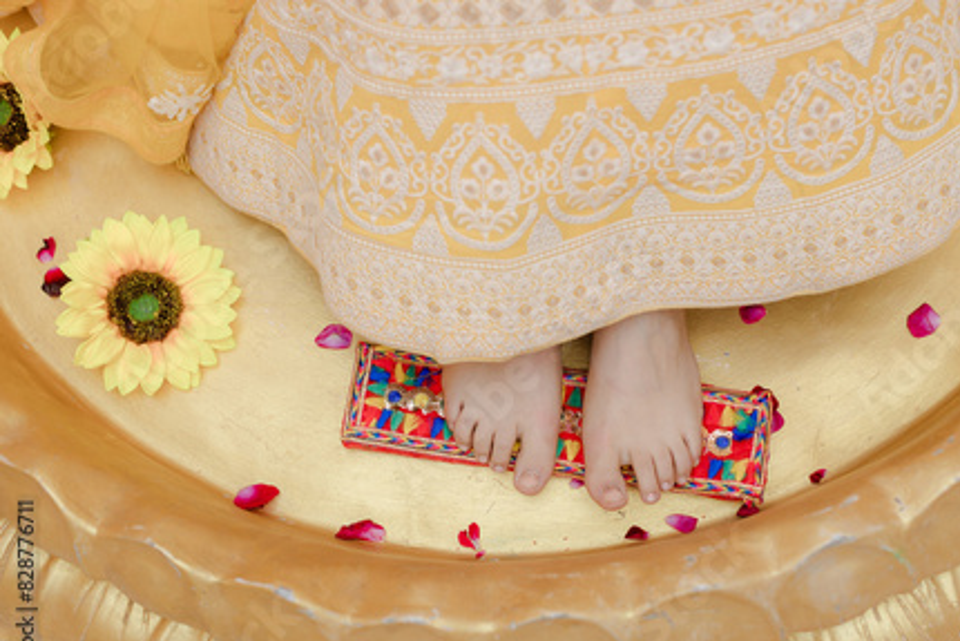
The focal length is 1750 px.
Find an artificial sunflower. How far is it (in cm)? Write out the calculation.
Position in the image: (148, 304)
Edge pixels: (94, 231), (199, 378)
Size in the image = sqrt((199 - 94)^2 + (378 - 231)^2) = 181 px
Actual size: about 13.5 cm
Distance from the camera = focal length * actual size / size in the image = 1750 * 13.5 / 181 = 130.5 cm
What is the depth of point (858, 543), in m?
1.153
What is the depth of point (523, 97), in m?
1.037
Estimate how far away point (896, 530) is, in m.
1.153
